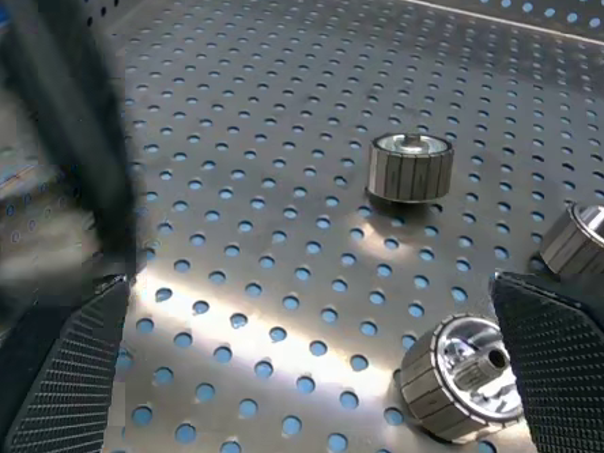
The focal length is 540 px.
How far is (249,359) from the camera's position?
7.54 inches

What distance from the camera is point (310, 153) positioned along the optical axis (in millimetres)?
280

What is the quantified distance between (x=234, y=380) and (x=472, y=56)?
289 millimetres

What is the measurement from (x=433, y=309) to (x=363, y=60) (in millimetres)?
192

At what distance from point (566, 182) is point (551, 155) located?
21 millimetres

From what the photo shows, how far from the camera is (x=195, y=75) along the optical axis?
31.5cm

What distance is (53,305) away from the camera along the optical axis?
0.077 m

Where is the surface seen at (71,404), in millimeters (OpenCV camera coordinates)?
(-32, 24, 71)

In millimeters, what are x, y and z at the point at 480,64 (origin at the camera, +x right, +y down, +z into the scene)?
(118, -107, 369)

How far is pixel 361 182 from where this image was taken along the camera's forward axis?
27.0 cm

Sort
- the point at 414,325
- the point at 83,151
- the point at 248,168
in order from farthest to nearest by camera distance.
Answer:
the point at 248,168 → the point at 414,325 → the point at 83,151

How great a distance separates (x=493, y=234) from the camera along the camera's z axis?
0.849 ft

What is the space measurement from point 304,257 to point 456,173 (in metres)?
0.105

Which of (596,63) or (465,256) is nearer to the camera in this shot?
(465,256)

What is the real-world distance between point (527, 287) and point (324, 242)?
144mm

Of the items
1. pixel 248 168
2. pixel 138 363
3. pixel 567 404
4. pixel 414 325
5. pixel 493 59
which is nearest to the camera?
pixel 567 404

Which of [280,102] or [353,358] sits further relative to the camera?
[280,102]

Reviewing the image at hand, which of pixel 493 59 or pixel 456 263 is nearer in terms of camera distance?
pixel 456 263

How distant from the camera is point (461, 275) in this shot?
23.9 centimetres

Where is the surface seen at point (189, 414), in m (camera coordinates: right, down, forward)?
(-0.037, 0.062, 0.174)

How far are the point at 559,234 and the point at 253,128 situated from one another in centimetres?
15.3

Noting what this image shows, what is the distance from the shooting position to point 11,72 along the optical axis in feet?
0.342

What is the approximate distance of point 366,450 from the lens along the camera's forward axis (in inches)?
6.93
